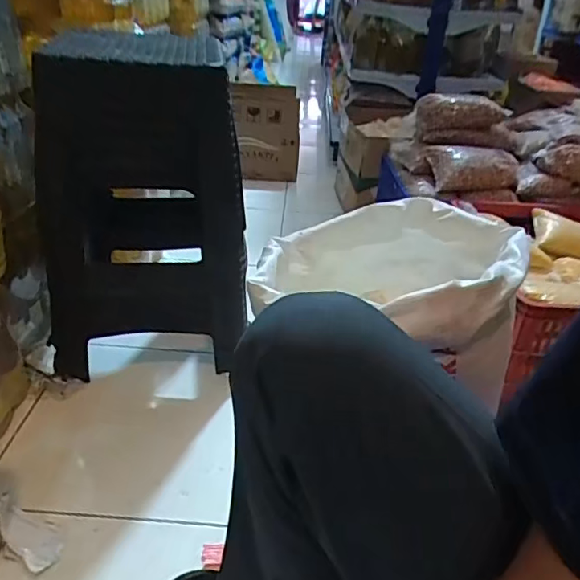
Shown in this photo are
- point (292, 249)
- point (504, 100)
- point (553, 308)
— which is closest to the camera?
point (292, 249)

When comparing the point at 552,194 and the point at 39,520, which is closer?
the point at 39,520

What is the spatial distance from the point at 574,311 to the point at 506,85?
4.687ft

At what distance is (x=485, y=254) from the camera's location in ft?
2.43

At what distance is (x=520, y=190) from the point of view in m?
1.29

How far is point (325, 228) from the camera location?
0.74 m

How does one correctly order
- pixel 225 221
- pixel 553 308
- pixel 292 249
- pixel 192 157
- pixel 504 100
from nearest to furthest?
pixel 292 249 < pixel 553 308 < pixel 192 157 < pixel 225 221 < pixel 504 100

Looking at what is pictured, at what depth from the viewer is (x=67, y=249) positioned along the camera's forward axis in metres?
0.89

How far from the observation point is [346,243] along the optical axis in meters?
0.78

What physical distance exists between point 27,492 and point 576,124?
1429 mm

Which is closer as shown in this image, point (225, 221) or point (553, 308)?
point (553, 308)

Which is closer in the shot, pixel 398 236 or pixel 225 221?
pixel 398 236

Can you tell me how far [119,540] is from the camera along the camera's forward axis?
30.05 inches

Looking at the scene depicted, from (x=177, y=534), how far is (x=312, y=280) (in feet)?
1.37

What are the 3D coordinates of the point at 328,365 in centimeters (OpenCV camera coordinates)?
(2.6, 5.0, 35.7)

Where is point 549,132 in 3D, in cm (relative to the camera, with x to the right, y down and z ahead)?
(64.3, -38.9, 133.6)

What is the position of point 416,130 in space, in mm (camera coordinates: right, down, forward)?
(334, -421, 1425)

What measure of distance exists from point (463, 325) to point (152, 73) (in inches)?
24.26

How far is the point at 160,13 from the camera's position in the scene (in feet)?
7.76

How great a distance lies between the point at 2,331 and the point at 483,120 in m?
1.18

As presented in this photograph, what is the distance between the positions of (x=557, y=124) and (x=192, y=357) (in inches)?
41.57

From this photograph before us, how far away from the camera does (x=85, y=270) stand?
90.5 centimetres

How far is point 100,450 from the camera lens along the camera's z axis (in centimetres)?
93.9
